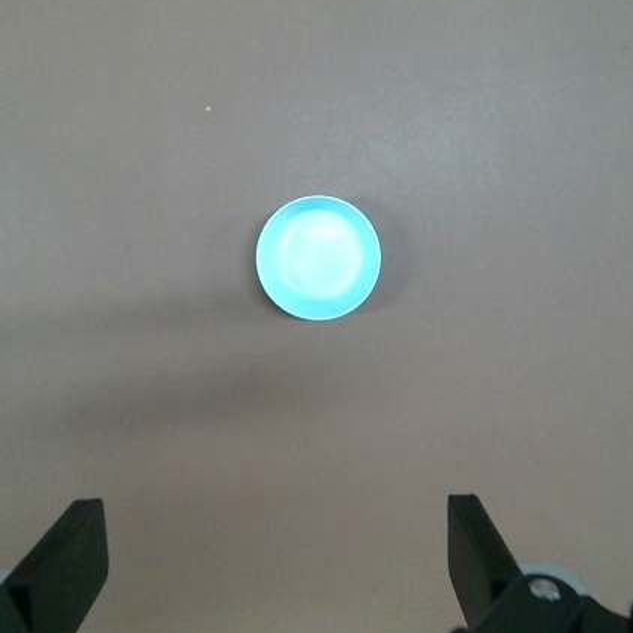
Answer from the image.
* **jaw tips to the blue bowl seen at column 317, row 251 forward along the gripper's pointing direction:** 44.4 centimetres.
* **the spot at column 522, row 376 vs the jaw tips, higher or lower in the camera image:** Higher.
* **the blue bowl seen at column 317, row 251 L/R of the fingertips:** Right.
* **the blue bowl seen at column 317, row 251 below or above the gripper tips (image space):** Above.
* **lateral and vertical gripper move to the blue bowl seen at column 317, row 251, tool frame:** Right 1.6 centimetres / up 5.4 centimetres.
